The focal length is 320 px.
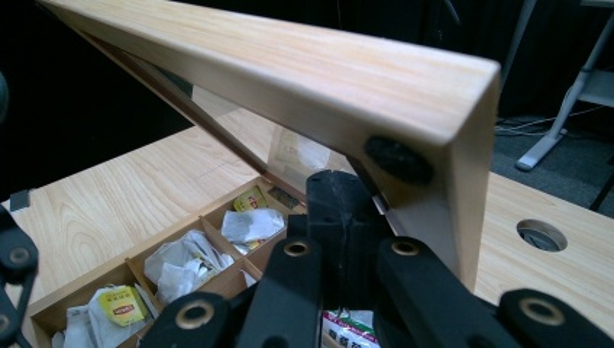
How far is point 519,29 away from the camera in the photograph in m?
1.854

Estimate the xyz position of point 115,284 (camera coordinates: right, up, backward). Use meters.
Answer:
(-0.156, -0.090, -0.254)

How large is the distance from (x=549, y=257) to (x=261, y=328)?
0.396 m

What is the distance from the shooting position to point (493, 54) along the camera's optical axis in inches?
77.51

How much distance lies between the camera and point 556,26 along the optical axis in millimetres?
1795

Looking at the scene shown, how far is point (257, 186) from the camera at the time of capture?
0.333 metres

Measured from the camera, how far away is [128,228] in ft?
1.282

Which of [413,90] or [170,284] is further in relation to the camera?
[170,284]

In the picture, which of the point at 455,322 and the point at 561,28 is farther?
the point at 561,28

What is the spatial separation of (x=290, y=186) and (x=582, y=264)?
0.316 m

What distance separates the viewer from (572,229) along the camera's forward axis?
0.365 metres

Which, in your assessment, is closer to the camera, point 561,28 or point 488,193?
point 488,193

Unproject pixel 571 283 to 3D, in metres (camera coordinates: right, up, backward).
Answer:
(0.263, -0.109, -0.310)

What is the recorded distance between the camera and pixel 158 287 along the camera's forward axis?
26.0 centimetres

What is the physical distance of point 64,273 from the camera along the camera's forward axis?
1.115 feet

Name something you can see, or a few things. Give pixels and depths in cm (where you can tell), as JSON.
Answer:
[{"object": "table", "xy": [109, 196], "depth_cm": 44.3}, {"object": "box", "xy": [93, 289], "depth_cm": 24.5}, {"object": "wooden lid", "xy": [304, 80]}]

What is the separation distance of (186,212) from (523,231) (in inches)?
16.52

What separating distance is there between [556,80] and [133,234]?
97.10 inches
